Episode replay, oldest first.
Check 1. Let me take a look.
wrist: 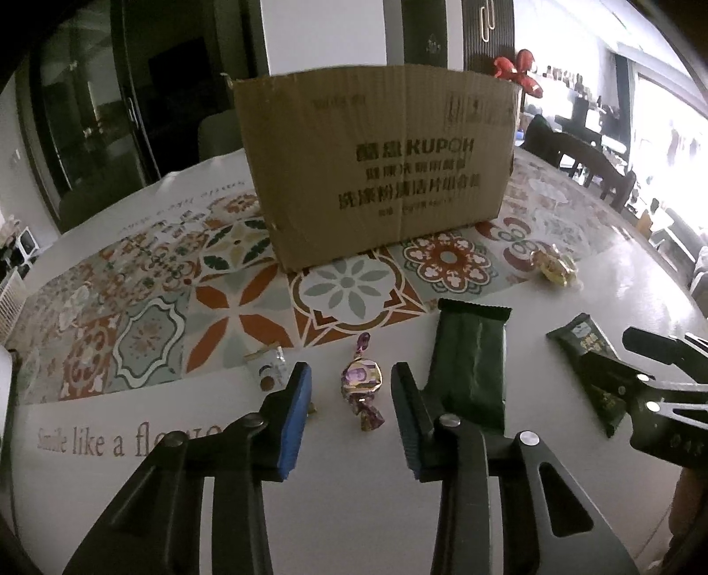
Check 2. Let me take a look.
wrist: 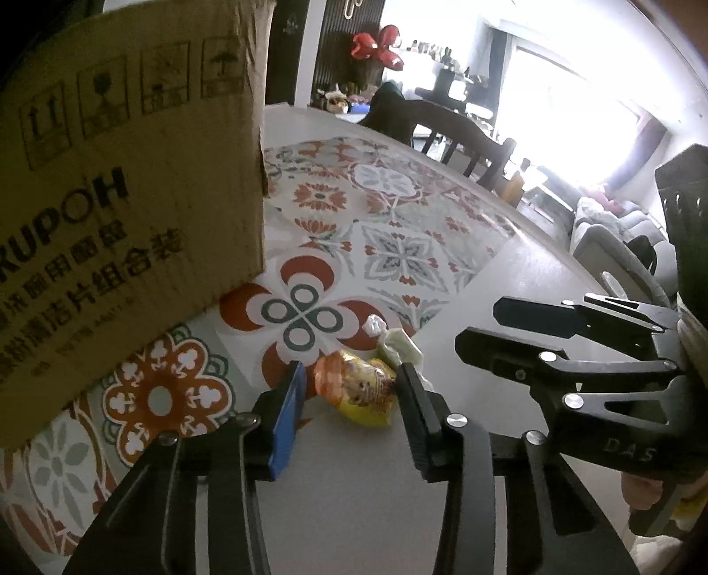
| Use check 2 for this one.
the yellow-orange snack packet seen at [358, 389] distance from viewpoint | 108 millimetres |
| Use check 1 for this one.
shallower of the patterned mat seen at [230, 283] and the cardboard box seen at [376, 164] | the cardboard box |
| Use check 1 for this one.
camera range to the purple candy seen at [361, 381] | 136 millimetres |
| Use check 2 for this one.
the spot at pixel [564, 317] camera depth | 114 millimetres |
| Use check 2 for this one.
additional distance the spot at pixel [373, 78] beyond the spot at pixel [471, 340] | 1851 millimetres |
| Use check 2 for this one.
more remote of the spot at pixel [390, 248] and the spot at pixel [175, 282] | the spot at pixel [390, 248] |
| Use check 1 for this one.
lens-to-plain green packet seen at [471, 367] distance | 141 millimetres |
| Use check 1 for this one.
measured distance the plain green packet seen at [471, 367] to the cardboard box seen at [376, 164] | 144 millimetres |
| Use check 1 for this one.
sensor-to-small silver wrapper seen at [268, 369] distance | 150 millimetres |
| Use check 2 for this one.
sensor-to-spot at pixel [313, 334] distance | 143 millimetres |
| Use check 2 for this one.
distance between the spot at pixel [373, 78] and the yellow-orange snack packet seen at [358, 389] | 2863 millimetres |
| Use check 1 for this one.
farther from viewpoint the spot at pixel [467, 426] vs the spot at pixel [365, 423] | the spot at pixel [365, 423] |
